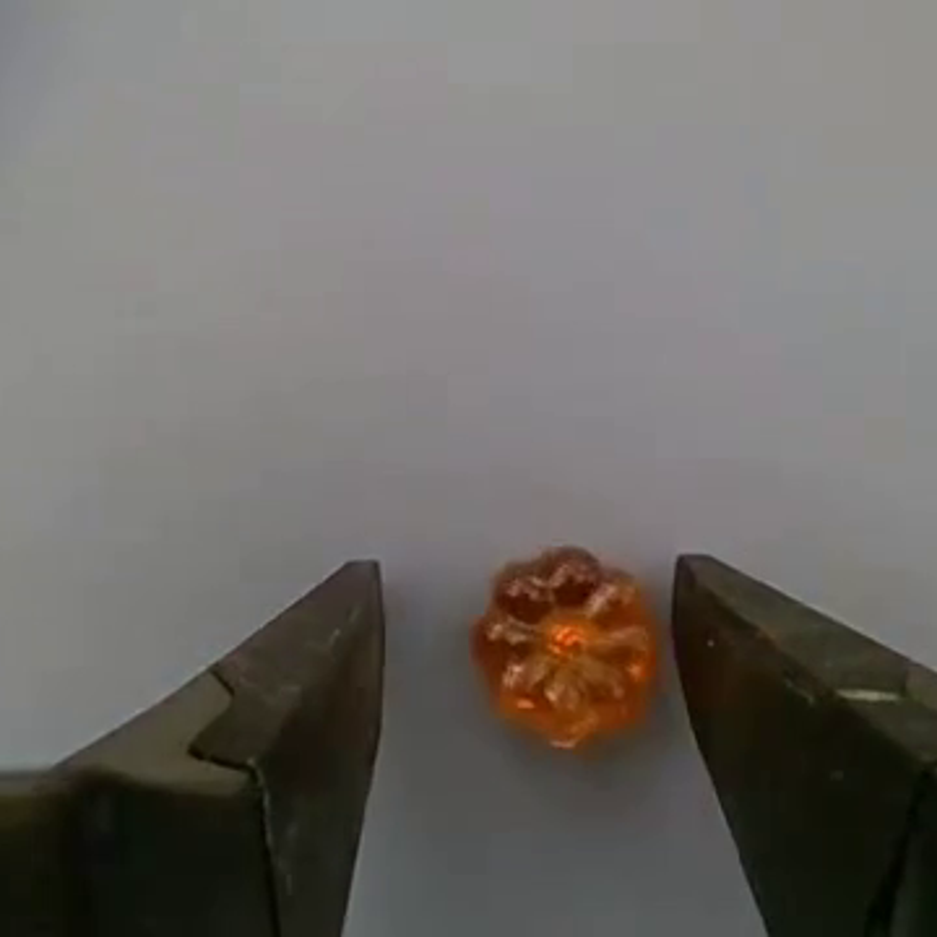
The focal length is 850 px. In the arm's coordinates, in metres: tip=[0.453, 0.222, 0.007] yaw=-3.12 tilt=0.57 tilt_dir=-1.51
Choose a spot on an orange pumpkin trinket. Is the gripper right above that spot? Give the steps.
Orange pumpkin trinket: at (566, 646)
Where the gripper would land: (525, 612)
Gap right in the picture: about 0.005 m
Gap up in the picture: about -0.005 m
Picture right, in the arm's axes = (cos(yaw), sin(yaw)) = (cos(-3.12), sin(-3.12)) = (-1.000, -0.022)
Picture up, in the arm's axes = (-sin(yaw), cos(yaw)) = (0.022, -1.000)
Move = gap right * picture right + gap up * picture up = 0.005 * (-1.000, -0.022) + (-0.005) * (0.022, -1.000) = (-0.005, 0.005) m
Target = tip + move = (0.453, 0.222) + (-0.005, 0.005) = (0.448, 0.227) m
Length of the move = sqrt((-0.005)^2 + 0.005^2) = 0.007 m
Lined up (within 0.02 m)? 0.007 < 0.02, so yes
